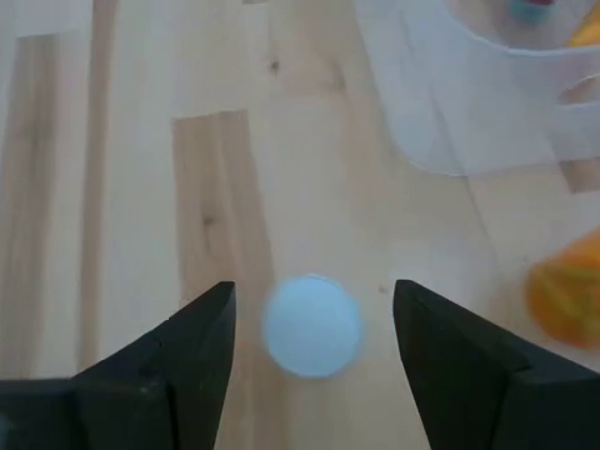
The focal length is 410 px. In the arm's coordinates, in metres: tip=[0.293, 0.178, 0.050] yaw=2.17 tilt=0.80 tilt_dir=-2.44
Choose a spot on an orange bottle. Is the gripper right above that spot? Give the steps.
Orange bottle: at (598, 288)
Spot straight below the gripper: (311, 332)
Offset right in the image ≈ 0.090 m
Offset up in the image ≈ 0.006 m
Image right, in the arm's axes = (cos(yaw), sin(yaw)) = (cos(2.17), sin(2.17)) = (-0.564, 0.826)
Image up, in the arm's axes = (-sin(yaw), cos(yaw)) = (-0.826, -0.564)
Move = offset right × image right + offset up × image up = 0.090 × (-0.564, 0.826) + 0.006 × (-0.826, -0.564) = (-0.056, 0.071) m
Target = tip + move = (0.293, 0.178) + (-0.056, 0.071) = (0.237, 0.249) m
Distance to move = √((-0.056)² + 0.071²) = 0.090 m
Lined up (within 0.02 m)? 0.090 ≥ 0.02, so no
